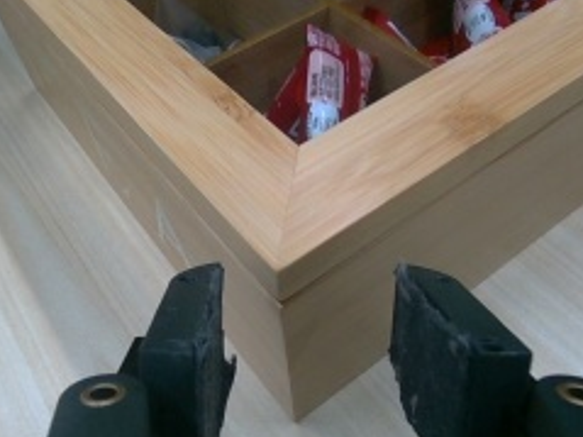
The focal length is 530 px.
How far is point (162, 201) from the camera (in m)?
0.15
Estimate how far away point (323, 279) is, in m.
0.11
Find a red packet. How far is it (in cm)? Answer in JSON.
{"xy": [481, 18], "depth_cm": 16.1}
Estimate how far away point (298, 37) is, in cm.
16.9
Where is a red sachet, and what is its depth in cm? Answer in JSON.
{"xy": [323, 93], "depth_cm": 14.3}
